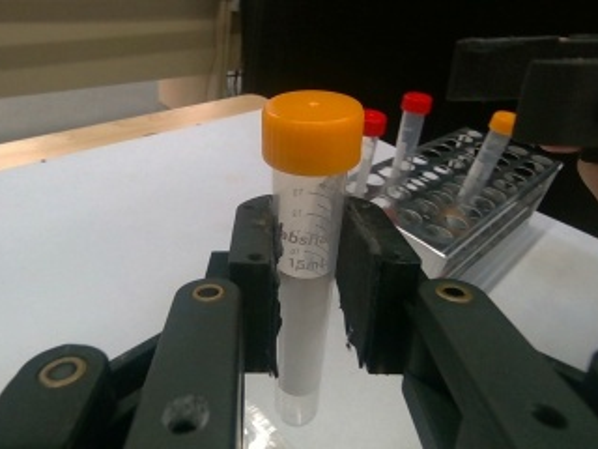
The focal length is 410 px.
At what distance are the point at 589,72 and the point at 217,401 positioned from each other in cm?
12.4

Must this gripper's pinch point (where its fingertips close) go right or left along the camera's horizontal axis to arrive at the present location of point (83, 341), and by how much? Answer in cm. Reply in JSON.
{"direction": "left", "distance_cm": 13.8}

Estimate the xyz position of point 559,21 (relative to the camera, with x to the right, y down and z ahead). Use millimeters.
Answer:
(524, -410, 863)

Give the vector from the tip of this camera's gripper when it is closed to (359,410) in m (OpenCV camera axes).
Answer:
(0.036, 0.110, 0.136)

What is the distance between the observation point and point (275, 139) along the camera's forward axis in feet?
0.25

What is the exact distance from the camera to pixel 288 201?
0.274 feet

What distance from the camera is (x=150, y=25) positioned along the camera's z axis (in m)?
1.53

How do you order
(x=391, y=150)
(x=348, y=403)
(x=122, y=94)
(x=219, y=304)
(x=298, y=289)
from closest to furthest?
(x=219, y=304) < (x=298, y=289) < (x=348, y=403) < (x=391, y=150) < (x=122, y=94)

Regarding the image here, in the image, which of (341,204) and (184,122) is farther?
(184,122)

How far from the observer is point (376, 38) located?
1174 millimetres

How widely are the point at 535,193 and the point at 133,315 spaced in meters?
0.37

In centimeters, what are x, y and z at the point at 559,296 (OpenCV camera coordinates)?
(22.2, 6.2, 36.6)

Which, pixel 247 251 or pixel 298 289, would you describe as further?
pixel 298 289

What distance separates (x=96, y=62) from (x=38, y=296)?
58.40 inches

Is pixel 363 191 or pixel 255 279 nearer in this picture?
pixel 255 279

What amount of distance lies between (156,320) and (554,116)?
24.9 cm

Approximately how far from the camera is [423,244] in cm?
27.2

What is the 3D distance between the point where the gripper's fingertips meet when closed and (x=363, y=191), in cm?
20.8

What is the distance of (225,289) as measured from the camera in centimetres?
7.1

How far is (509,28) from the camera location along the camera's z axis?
0.93 meters

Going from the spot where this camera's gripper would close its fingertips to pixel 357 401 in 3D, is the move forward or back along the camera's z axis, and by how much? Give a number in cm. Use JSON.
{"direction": "forward", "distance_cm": 14.1}

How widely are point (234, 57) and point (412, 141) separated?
1646 mm

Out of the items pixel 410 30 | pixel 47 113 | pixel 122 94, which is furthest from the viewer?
pixel 122 94

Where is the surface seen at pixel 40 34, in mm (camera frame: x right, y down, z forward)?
(-881, -647, 1299)

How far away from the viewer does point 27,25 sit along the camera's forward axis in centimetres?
126.1

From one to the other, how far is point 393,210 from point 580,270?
0.23 m

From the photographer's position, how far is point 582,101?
0.12 meters
